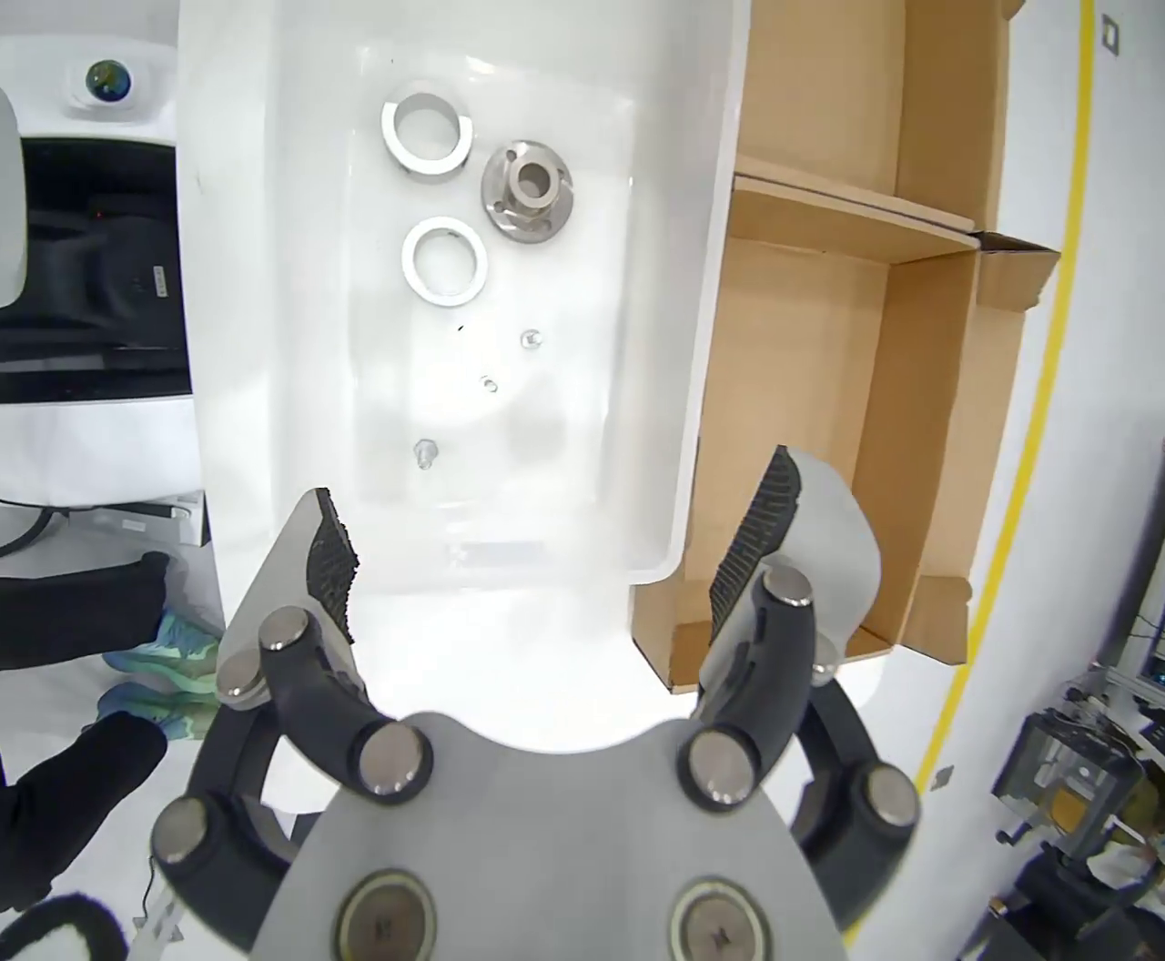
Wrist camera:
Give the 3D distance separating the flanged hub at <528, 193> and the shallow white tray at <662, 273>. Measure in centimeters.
Just about 9.2 centimeters.
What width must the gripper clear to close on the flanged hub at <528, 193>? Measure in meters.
Best guess: 0.054 meters.
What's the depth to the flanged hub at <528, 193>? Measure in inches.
It's roughly 9.8 inches from the lens.
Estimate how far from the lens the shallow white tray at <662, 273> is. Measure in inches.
10.4 inches, roughly.
